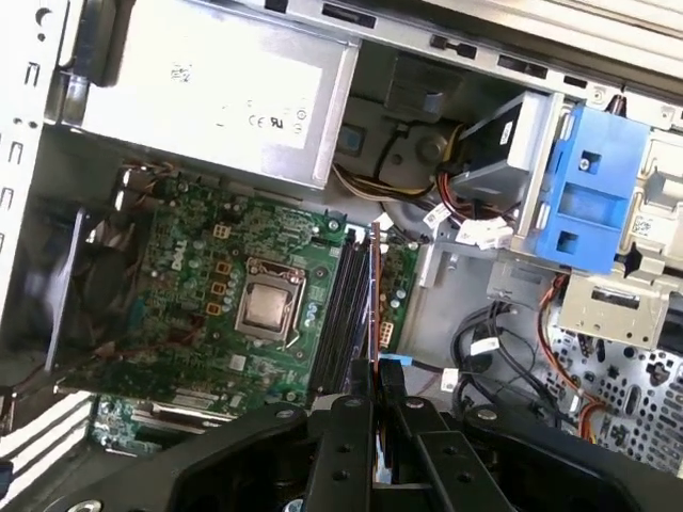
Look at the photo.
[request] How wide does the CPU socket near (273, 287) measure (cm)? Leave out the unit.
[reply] 5.0
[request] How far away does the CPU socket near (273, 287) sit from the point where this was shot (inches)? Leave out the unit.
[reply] 14.4
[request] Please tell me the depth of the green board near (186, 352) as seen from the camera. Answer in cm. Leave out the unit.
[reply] 37.1
